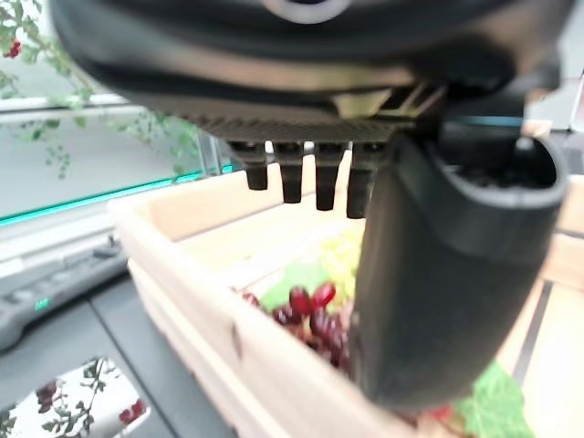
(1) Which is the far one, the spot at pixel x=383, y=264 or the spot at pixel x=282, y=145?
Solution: the spot at pixel x=282, y=145
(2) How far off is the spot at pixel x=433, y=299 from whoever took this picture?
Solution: 6.2 cm
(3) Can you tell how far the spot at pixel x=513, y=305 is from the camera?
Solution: 6.1 cm
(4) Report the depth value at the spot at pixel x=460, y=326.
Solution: 6.3 cm
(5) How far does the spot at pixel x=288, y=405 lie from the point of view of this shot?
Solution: 11.4 cm
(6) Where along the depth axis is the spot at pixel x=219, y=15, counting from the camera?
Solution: 4.1 cm
